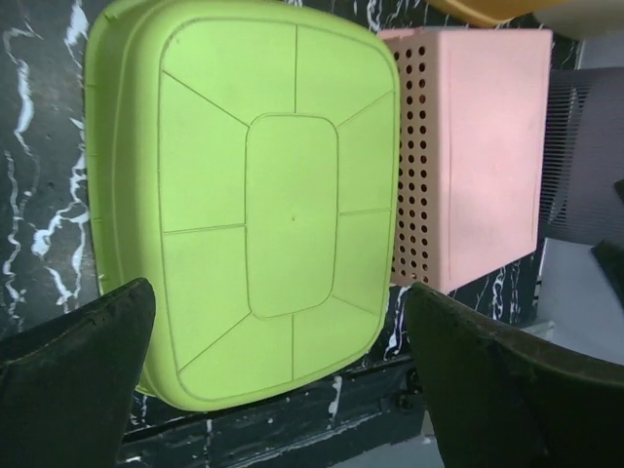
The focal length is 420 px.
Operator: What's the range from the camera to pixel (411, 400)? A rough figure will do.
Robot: Around 24 in.
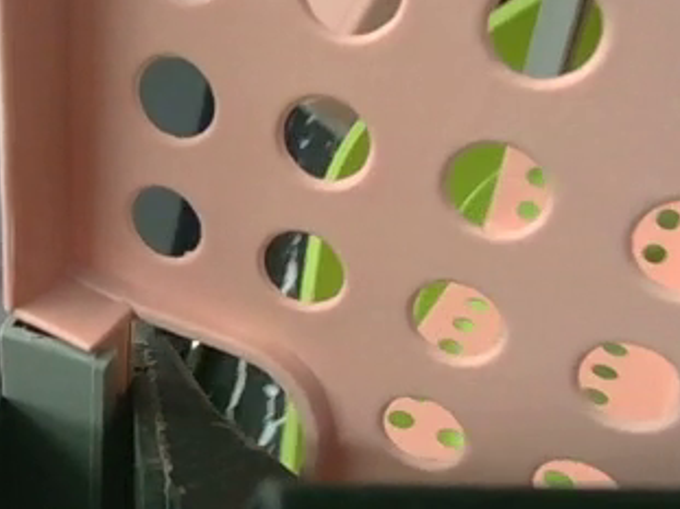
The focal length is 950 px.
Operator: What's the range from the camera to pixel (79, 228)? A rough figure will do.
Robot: Around 5 in.
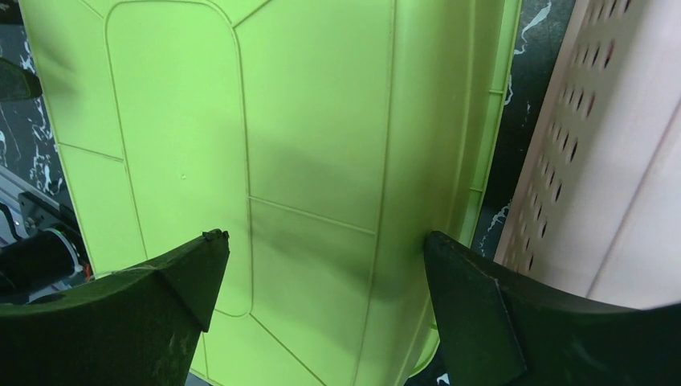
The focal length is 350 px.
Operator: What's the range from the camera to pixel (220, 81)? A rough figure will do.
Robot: Around 6 in.
